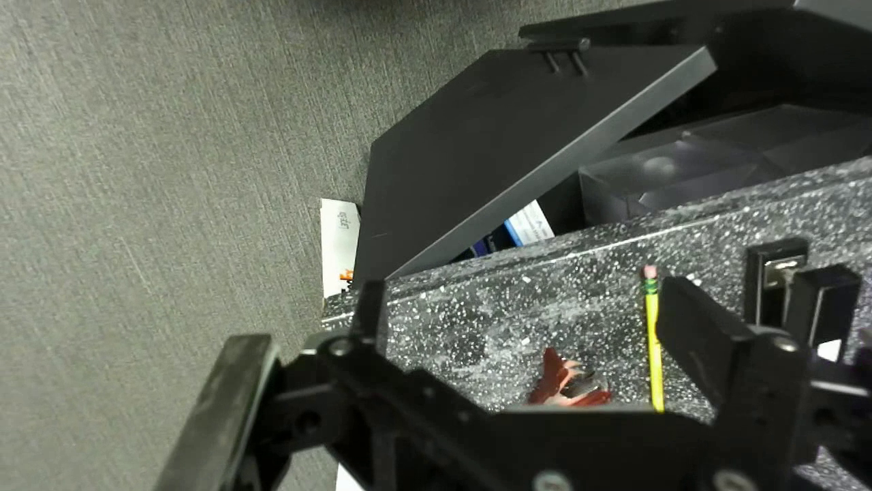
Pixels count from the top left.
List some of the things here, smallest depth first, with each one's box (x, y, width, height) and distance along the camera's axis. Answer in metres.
1. black plastic clip: [744, 237, 65, 90], 0.327 m
2. yellow pencil: [644, 265, 21, 148], 0.334 m
3. red crumpled wrapper: [529, 347, 82, 59], 0.354 m

